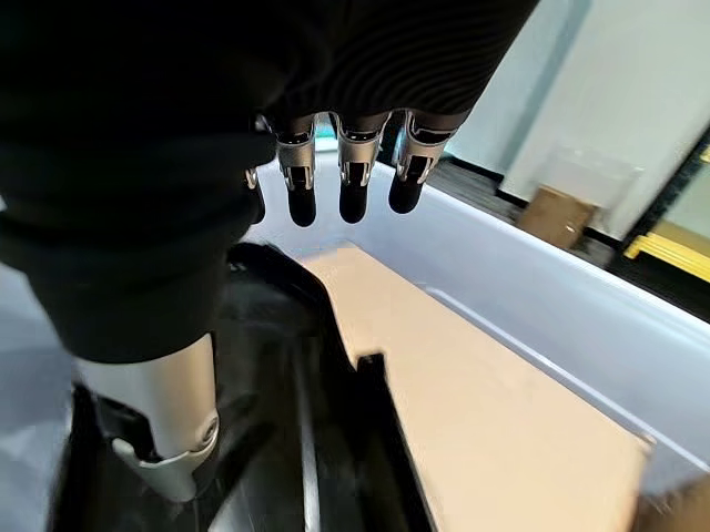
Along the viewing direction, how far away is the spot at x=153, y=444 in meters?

Depth: 0.072 m.

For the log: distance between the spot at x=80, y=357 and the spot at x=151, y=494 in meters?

I get 0.111 m.

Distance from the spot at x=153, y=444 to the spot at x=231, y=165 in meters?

The distance is about 0.058 m.

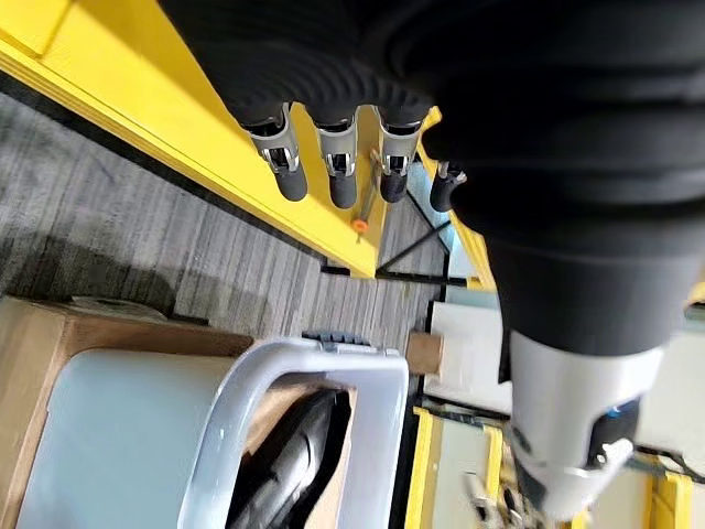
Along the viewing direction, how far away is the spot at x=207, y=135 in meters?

Depth: 0.464 m.

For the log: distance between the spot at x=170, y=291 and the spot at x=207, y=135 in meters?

I get 0.309 m.

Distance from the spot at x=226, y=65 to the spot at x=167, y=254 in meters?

The distance is about 0.631 m.

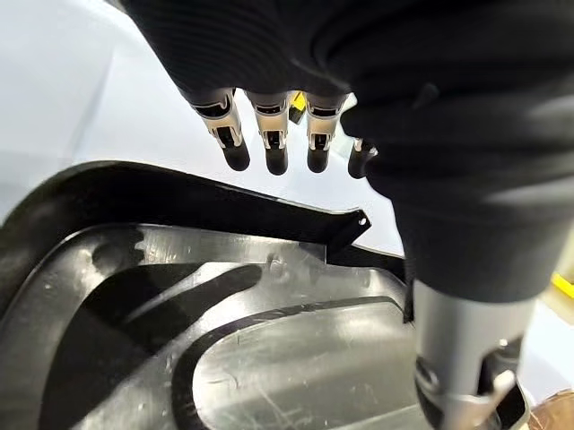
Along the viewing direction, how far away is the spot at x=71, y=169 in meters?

Depth: 0.119 m.

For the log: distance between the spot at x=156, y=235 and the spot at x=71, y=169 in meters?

I get 0.051 m.

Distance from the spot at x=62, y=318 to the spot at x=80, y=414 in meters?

The distance is about 0.040 m.

